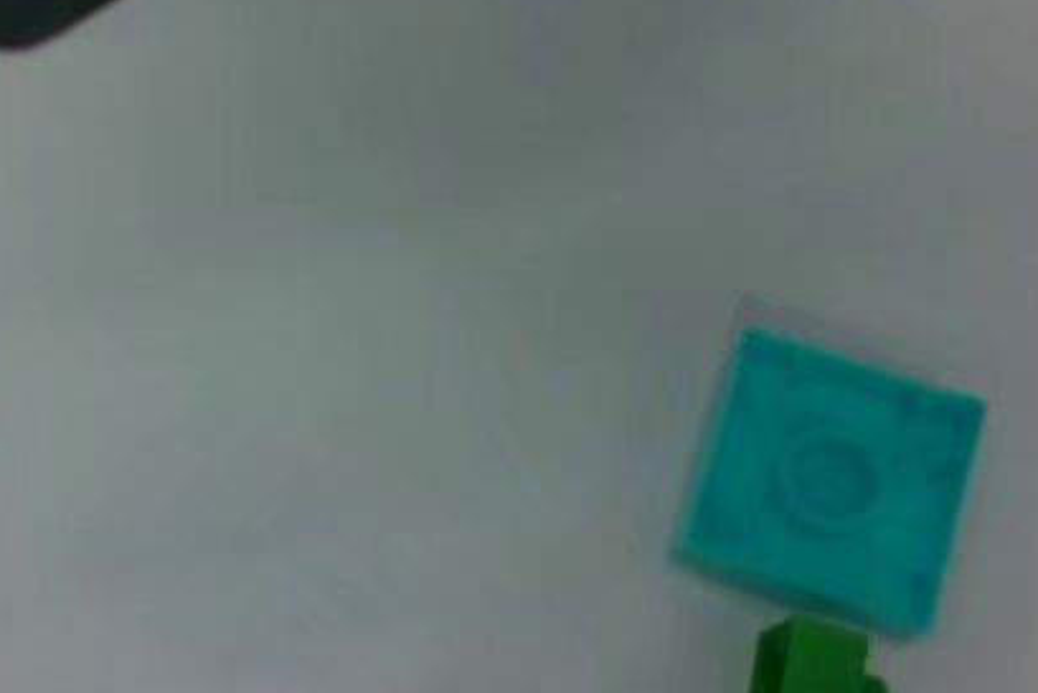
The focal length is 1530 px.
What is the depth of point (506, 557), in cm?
20.4
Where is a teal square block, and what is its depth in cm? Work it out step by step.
Pixel: (831, 493)
Edges: (711, 447), (957, 521)
Apparent span = √((957 − 711)² + (521 − 447)²) = 257 px
Physical span ≈ 3.1 cm
Distance = focal length × physical span / apparent span = 1530 × 3.1 / 257 = 18.5 cm
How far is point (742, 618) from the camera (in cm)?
20.1
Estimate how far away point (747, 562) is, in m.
0.194
